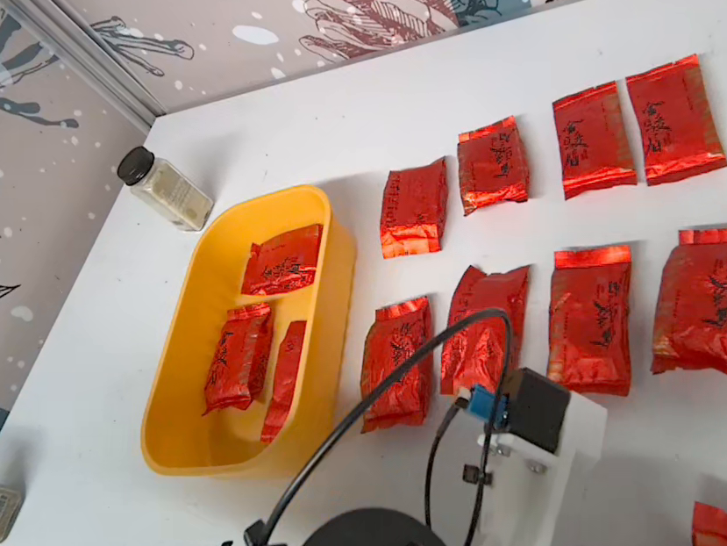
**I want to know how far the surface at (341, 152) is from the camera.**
Approximately 65.1 cm.

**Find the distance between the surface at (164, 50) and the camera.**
Approximately 85.4 cm.

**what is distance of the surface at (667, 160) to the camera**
Approximately 43.2 cm.

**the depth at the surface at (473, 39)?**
Approximately 63.0 cm.

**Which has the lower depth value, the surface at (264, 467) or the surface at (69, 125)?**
The surface at (264, 467).

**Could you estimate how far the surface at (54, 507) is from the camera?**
Approximately 61.7 cm.

